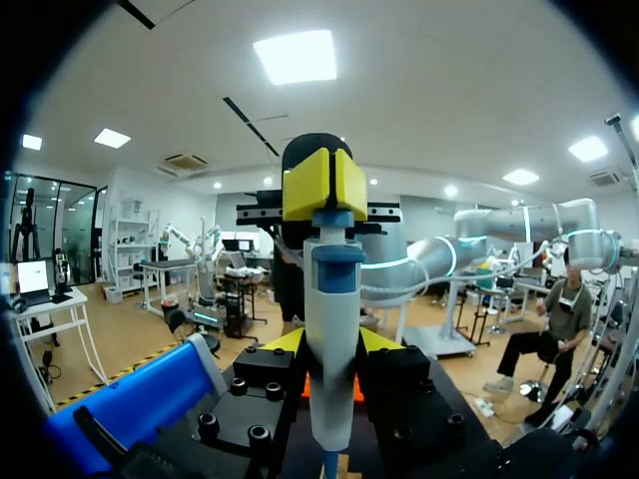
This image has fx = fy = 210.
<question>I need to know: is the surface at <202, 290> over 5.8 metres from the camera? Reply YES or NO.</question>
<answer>NO</answer>
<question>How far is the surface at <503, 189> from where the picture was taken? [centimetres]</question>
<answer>The distance from the camera to the surface at <503, 189> is 334.3 centimetres.</answer>
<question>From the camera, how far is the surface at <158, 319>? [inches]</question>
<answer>The surface at <158, 319> lies at roughly 83.9 inches from the camera.</answer>
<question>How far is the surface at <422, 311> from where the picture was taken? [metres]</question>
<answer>Looking through the camera, the surface at <422, 311> is about 3.523 metres away.</answer>
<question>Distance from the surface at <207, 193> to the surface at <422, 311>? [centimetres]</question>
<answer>As the crow flies, the surface at <422, 311> to the surface at <207, 193> is 628.3 centimetres.</answer>
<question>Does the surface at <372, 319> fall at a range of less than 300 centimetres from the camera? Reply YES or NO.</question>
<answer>YES</answer>
